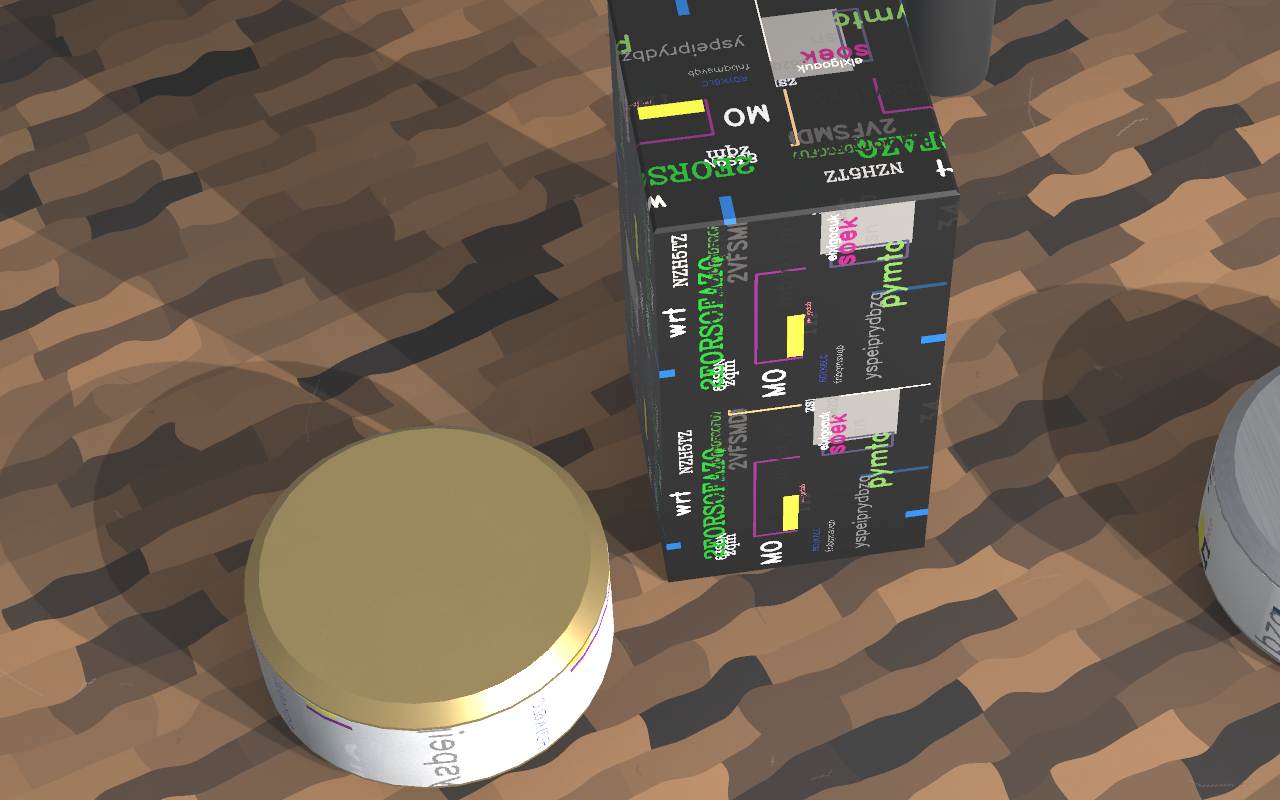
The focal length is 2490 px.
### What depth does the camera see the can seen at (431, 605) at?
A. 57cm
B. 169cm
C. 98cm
A.

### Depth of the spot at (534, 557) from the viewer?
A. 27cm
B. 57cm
B.

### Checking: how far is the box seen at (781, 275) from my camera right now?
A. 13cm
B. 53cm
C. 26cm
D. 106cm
B.

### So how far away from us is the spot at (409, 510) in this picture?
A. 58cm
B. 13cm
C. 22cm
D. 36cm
A.

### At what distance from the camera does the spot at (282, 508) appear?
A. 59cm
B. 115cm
A.

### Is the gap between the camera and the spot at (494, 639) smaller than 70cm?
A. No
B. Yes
B.

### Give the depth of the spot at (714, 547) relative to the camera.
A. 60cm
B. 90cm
A.

